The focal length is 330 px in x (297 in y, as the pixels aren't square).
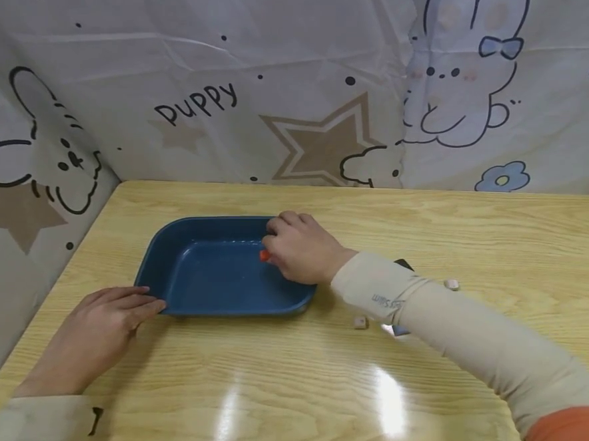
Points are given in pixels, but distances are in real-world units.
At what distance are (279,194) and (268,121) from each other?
0.16m

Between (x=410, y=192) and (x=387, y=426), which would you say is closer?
(x=387, y=426)

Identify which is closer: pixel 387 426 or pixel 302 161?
pixel 387 426

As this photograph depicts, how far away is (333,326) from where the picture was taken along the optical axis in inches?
18.25

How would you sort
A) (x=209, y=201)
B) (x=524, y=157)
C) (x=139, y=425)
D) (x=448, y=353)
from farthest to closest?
(x=209, y=201), (x=524, y=157), (x=139, y=425), (x=448, y=353)

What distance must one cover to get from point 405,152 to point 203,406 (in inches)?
19.53

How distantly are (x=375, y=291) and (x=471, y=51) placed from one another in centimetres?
35.7

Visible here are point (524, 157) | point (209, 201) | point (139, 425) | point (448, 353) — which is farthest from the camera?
point (209, 201)

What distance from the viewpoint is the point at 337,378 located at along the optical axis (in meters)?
0.42

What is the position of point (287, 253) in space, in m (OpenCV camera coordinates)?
(-0.008, 0.042, 0.386)

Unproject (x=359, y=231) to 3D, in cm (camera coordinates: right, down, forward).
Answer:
(11.0, 2.2, 55.5)

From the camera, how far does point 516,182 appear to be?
55.3 cm

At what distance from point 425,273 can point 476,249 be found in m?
0.10

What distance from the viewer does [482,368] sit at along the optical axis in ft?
0.84

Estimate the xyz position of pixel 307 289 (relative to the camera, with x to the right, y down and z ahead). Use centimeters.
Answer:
(1.9, 11.2, 48.5)

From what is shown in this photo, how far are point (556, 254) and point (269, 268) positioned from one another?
1.511 feet

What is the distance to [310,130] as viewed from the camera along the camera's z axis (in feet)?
1.72

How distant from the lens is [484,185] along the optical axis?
1.858ft

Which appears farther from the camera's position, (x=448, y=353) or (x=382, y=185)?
(x=382, y=185)

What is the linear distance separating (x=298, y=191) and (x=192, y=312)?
0.29 metres

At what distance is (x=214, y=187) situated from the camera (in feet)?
2.19

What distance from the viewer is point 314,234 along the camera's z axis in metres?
0.40

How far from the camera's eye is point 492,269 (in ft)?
1.58
